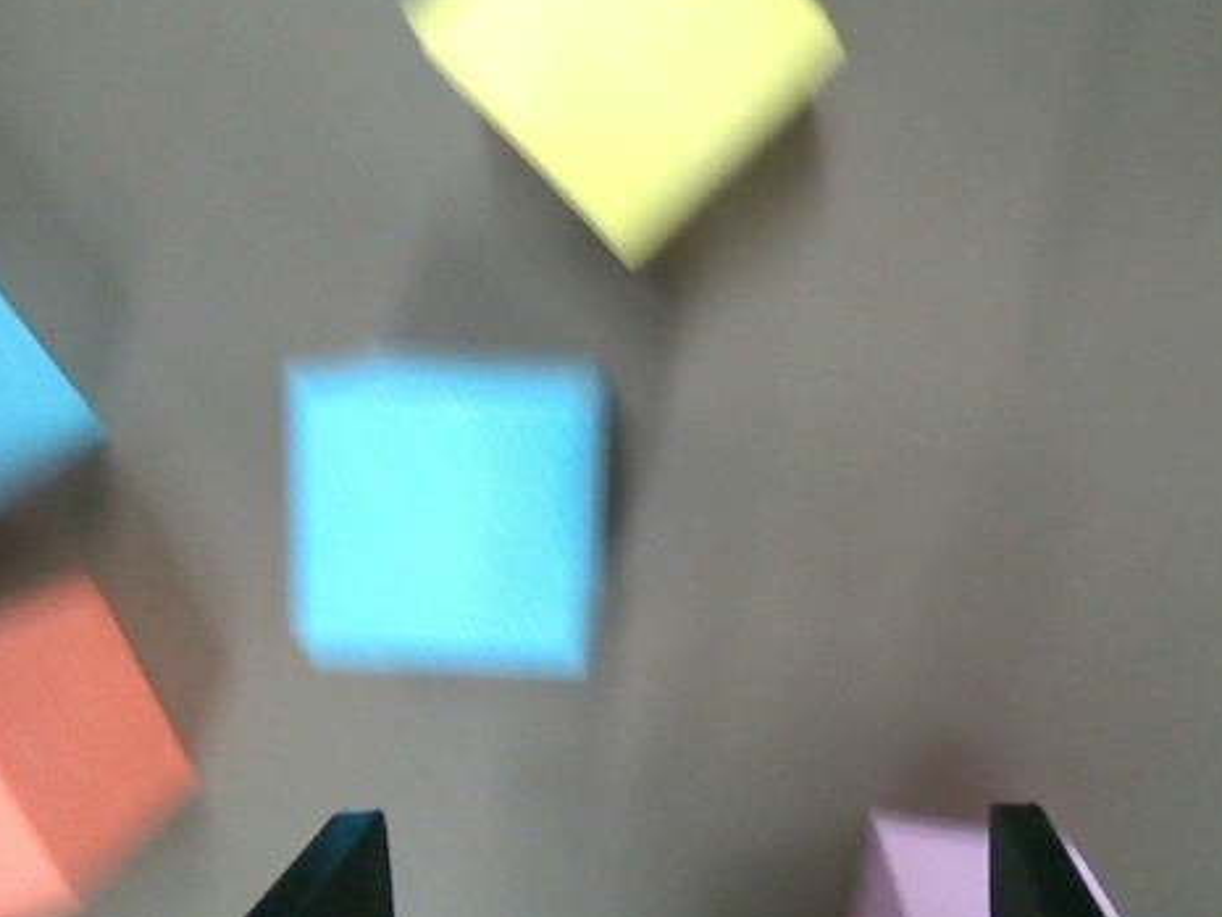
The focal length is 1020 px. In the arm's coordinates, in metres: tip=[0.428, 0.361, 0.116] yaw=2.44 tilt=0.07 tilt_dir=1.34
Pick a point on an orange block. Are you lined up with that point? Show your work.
Orange block: at (48, 758)
Spot straight below the gripper: (700, 590)
Gap right in the picture ≈ -0.150 m
Gap up in the picture ≈ -0.022 m
Picture right, in the arm's axes = (cos(yaw), sin(yaw)) = (cos(2.44), sin(2.44)) = (-0.764, 0.645)
Picture up, in the arm's axes = (-sin(yaw), cos(yaw)) = (-0.645, -0.764)
Move = gap right × picture right + gap up × picture up = -0.150 × (-0.764, 0.645) + (-0.022) × (-0.645, -0.764) = (0.129, -0.080) m
Target = tip + move = (0.428, 0.361) + (0.129, -0.080) = (0.557, 0.281) m
Length of the move = √(0.129² + (-0.080)²) = 0.152 m
Lined up (within 0.02 m)? 0.152 ≥ 0.02, so no
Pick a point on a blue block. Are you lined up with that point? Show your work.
Blue block: at (445, 474)
Spot straight below the gripper: (700, 590)
Gap right in the picture ≈ -0.050 m
Gap up in the picture ≈ 0.047 m
Picture right, in the arm's axes = (cos(yaw), sin(yaw)) = (cos(2.44), sin(2.44)) = (-0.764, 0.645)
Picture up, in the arm's axes = (-sin(yaw), cos(yaw)) = (-0.645, -0.764)
Move = gap right × picture right + gap up × picture up = -0.050 × (-0.764, 0.645) + 0.047 × (-0.645, -0.764) = (0.008, -0.068) m
Target = tip + move = (0.428, 0.361) + (0.008, -0.068) = (0.436, 0.293) m
Length of the move = √(0.008² + (-0.068)²) = 0.068 m
Lined up (within 0.02 m)? 0.068 ≥ 0.02, so no
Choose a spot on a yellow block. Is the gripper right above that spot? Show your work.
Yellow block: at (613, 17)
Spot straight below the gripper: (700, 590)
Gap right in the picture ≈ -0.013 m
Gap up in the picture ≈ 0.137 m
Picture right, in the arm's axes = (cos(yaw), sin(yaw)) = (cos(2.44), sin(2.44)) = (-0.764, 0.645)
Picture up, in the arm's axes = (-sin(yaw), cos(yaw)) = (-0.645, -0.764)
Move = gap right × picture right + gap up × picture up = -0.013 × (-0.764, 0.645) + 0.137 × (-0.645, -0.764) = (-0.078, -0.113) m
Target = tip + move = (0.428, 0.361) + (-0.078, -0.113) = (0.350, 0.248) m
Length of the move = √((-0.078)² + (-0.113)²) = 0.137 m
Lined up (within 0.02 m)? 0.137 ≥ 0.02, so no
